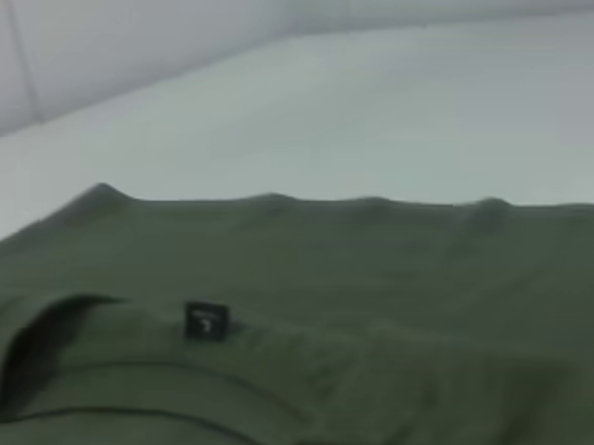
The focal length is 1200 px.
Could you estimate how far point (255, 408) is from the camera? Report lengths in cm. 41.7 centimetres
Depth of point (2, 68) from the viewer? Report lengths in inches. 43.4 inches
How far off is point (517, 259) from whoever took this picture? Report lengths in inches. 20.7 inches
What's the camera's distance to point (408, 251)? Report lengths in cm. 56.2 centimetres
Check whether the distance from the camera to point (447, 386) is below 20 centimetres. No
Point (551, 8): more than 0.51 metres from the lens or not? Yes
